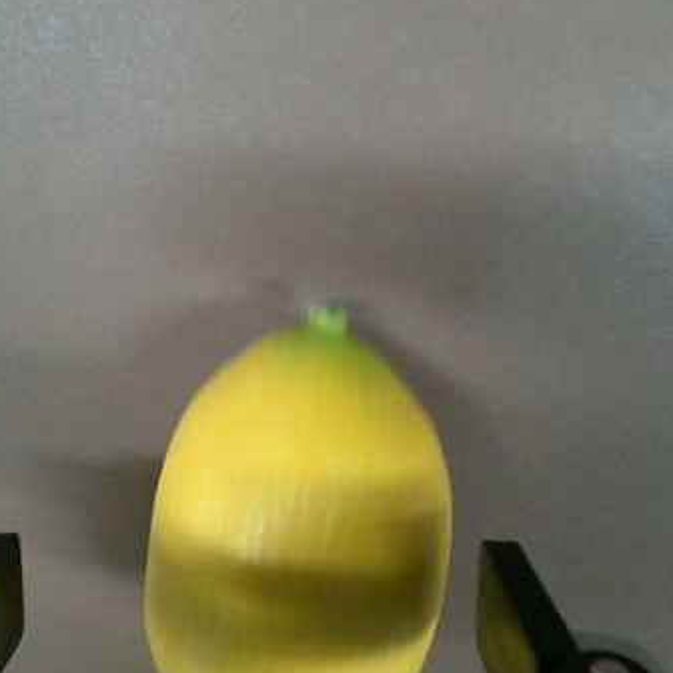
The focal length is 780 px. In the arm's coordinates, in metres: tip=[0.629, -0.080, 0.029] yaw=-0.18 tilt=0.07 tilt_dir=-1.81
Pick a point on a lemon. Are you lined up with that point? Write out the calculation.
Lemon: at (301, 515)
Going straight down, the gripper lands at: (252, 578)
Error right in the image ≈ 0.011 m
Error up in the image ≈ 0.025 m
Image right, in the arm's axes = (cos(yaw), sin(yaw)) = (cos(-0.18), sin(-0.18)) = (0.984, -0.179)
Image up, in the arm's axes = (-sin(yaw), cos(yaw)) = (0.179, 0.984)
Move = error right × image right + error up × image up = 0.011 × (0.984, -0.179) + 0.025 × (0.179, 0.984) = (0.015, 0.023) m
Goal = tip + move = (0.629, -0.080) + (0.015, 0.023) = (0.644, -0.057) m
Length of the move = √(0.015² + 0.023²) = 0.027 m
Lined up (within 0.02 m)? 0.027 ≥ 0.02, so no
